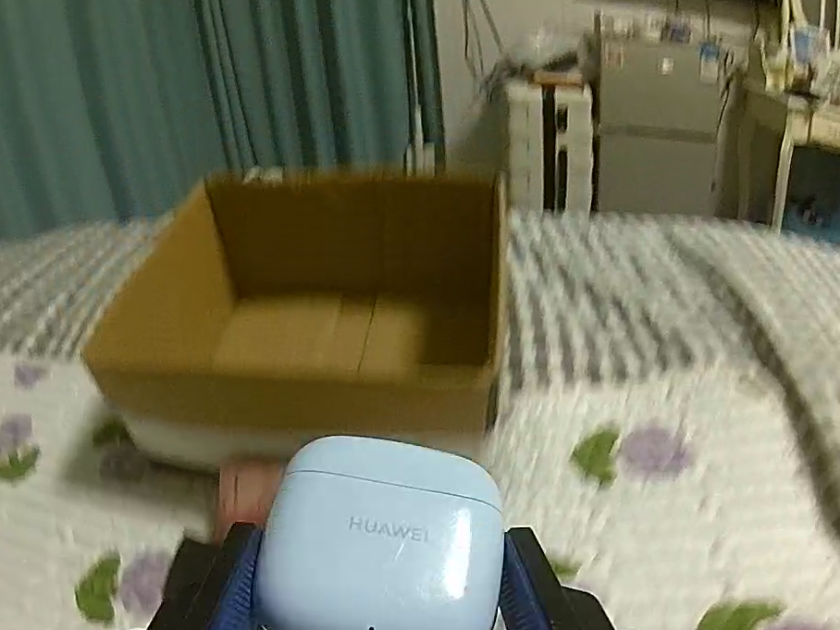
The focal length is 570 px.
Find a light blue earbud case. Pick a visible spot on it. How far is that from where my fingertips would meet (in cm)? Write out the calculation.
Where the fingertips would meet: at (384, 547), depth ≈ 12.9 cm
Light blue earbud case: at (384, 556), depth ≈ 9.9 cm
Forward = object depth - fingertip depth = 9.9 - 12.9 = -3.0 cm
Right of the fingertips ≈ 0.0 cm
Down from the fingertips ≈ -0.7 cm
Straight-line distance = √(forward² + right² + down²) = √((-3.0)² + 0.0² + (-0.7)²) = 3.1 cm
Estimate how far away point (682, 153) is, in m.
1.490
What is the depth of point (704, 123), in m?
1.418
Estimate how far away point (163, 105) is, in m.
1.720
